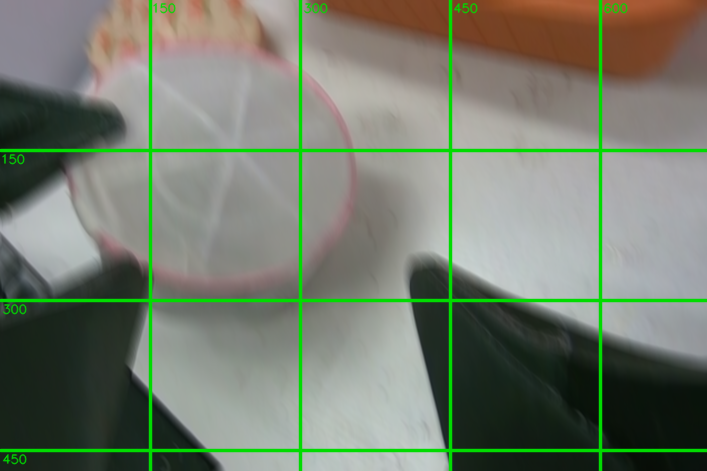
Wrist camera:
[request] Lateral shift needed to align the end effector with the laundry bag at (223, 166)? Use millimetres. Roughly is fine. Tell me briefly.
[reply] Approximately 31 mm to the left.
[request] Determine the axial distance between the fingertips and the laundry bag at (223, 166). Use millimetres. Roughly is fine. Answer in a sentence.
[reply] That'd be 107 mm.
